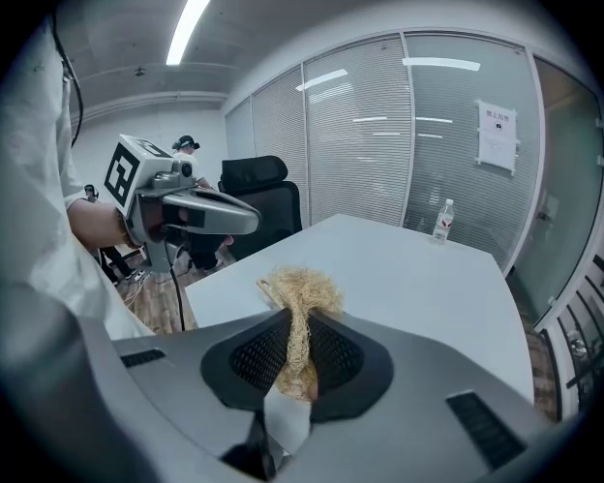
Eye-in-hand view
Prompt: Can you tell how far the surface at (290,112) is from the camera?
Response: 50.6 in

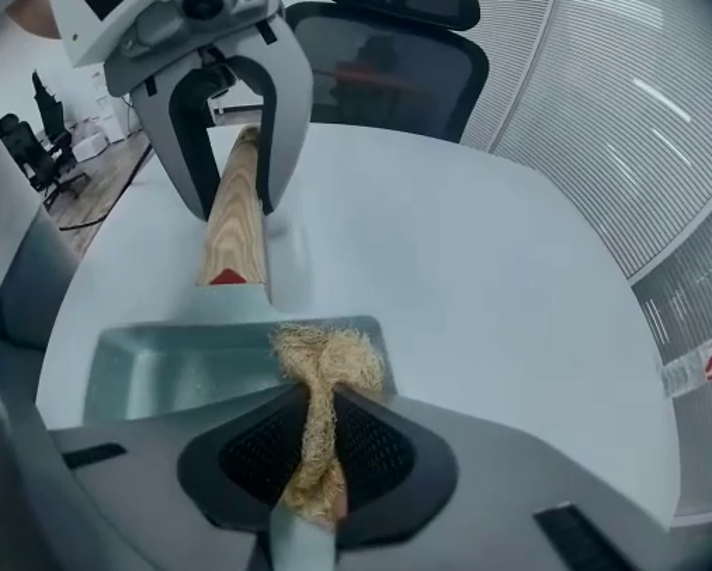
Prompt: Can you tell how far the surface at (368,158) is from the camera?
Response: 10.9 in

